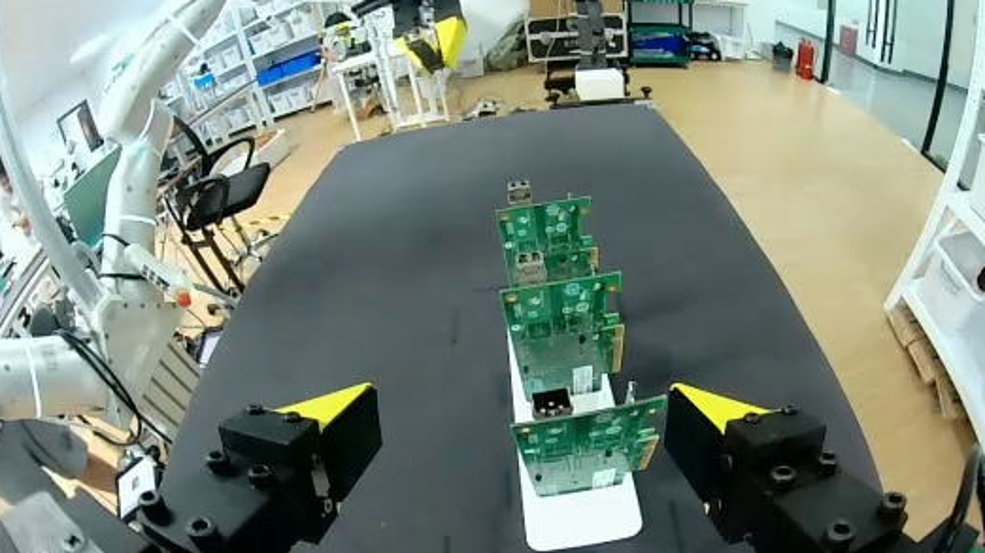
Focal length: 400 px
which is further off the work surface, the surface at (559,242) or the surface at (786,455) the surface at (786,455)
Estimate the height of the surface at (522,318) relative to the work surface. 4.7 inches
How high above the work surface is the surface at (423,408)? 0.0 inches
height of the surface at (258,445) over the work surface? 9.2 inches
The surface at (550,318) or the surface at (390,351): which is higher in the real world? the surface at (550,318)
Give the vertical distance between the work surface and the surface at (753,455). 8.5 inches
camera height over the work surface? 11.4 inches
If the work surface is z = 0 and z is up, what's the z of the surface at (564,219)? 5.2 inches
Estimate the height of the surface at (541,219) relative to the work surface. 5.3 inches
